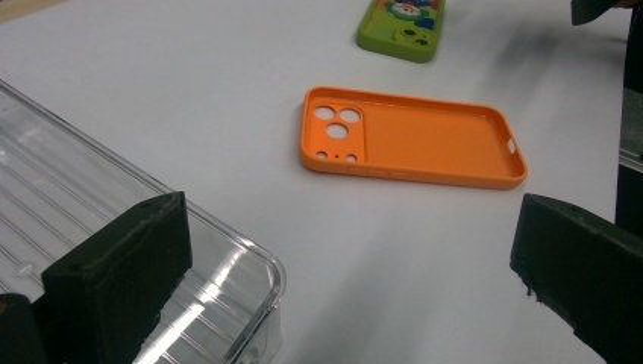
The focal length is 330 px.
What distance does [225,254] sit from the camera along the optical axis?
174 millimetres

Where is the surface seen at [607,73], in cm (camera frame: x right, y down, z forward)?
(28.3, -10.6, 32.1)

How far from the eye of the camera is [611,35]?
1.222 feet

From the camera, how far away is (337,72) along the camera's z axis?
0.930 ft

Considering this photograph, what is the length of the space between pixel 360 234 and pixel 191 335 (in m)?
0.098

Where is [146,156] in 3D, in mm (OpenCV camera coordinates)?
(-112, -16, 211)

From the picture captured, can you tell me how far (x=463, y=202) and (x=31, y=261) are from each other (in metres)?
0.241

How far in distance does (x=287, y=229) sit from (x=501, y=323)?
0.119m

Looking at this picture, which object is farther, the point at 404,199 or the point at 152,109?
the point at 152,109

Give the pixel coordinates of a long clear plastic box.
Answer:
[78,205]

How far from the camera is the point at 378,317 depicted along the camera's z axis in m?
0.160

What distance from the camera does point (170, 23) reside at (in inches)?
12.36

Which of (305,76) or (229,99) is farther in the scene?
(305,76)

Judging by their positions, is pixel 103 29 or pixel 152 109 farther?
pixel 103 29

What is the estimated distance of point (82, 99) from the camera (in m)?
0.240

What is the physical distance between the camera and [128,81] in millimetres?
257

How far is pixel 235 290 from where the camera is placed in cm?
16.2

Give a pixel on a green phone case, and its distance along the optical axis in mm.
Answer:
(402, 25), 323 mm

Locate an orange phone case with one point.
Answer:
[413, 140]

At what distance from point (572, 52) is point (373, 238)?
327mm
